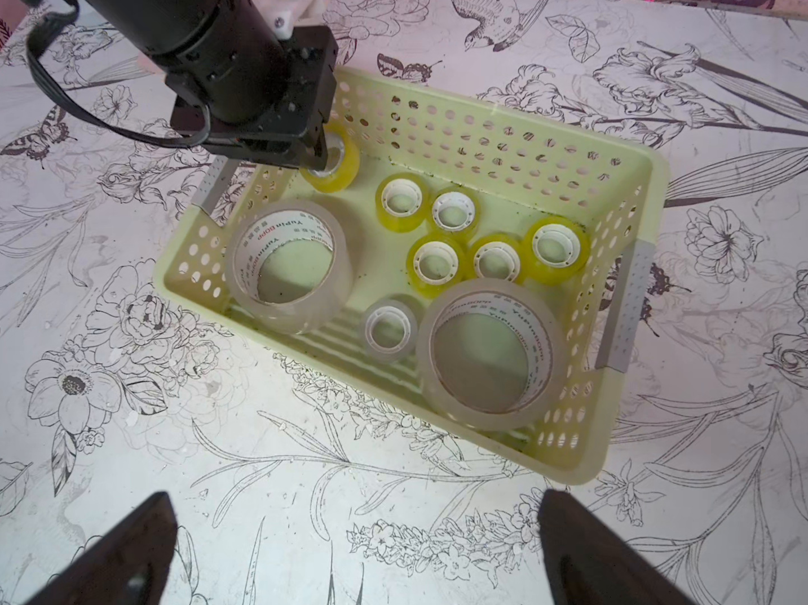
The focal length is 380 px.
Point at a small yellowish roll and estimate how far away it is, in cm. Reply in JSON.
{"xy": [554, 243], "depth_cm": 31.7}
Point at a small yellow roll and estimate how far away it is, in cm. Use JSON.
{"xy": [343, 170], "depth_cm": 31.4}
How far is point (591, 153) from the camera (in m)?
0.27
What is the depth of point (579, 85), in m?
0.37
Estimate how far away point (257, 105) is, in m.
0.22
